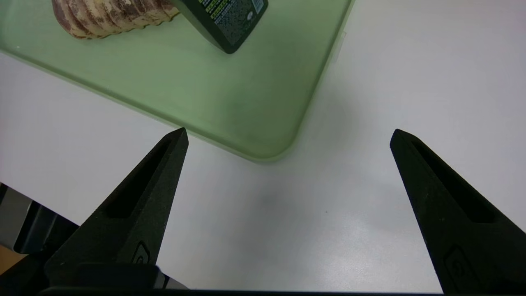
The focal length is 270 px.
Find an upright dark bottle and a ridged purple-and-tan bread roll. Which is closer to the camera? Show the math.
Upright dark bottle: pixel (225, 20), depth ≈ 21.2 cm
Ridged purple-and-tan bread roll: pixel (106, 16), depth ≈ 25.2 cm
Compare the depths: 21.2 < 25.2
Answer: upright dark bottle
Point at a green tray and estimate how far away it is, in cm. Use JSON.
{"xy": [230, 107], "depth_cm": 25.9}
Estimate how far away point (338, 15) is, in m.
0.243
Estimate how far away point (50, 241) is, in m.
0.425
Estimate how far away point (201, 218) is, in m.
0.261
